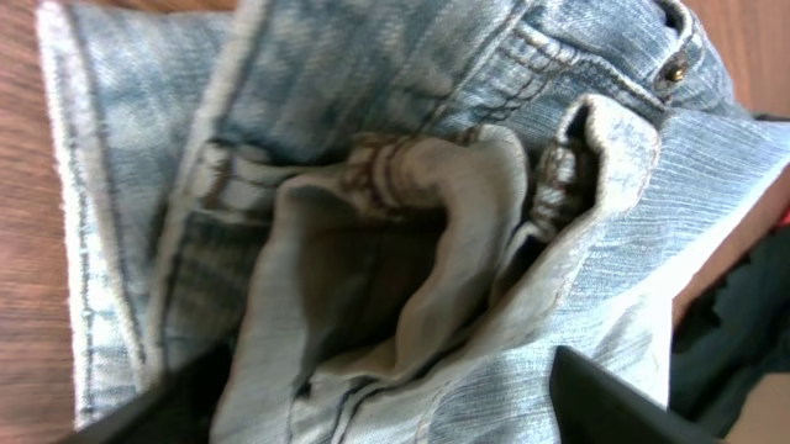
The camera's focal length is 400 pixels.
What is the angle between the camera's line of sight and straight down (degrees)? 44
